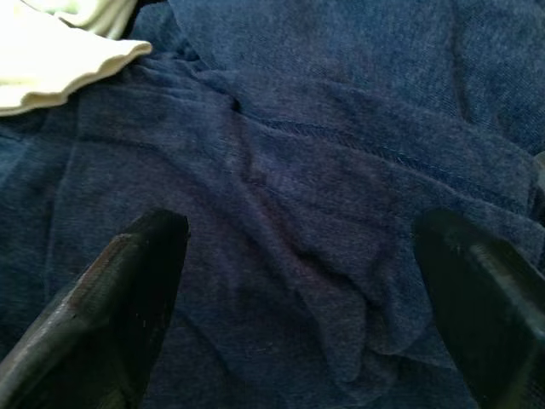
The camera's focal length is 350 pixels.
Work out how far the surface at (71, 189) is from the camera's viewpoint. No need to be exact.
12 cm
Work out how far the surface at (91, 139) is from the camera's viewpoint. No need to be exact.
13 cm
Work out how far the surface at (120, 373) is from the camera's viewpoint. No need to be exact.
6 cm
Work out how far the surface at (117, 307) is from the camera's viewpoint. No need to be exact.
6 cm
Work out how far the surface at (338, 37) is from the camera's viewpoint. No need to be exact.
12 cm
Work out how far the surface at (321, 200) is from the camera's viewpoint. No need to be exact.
11 cm
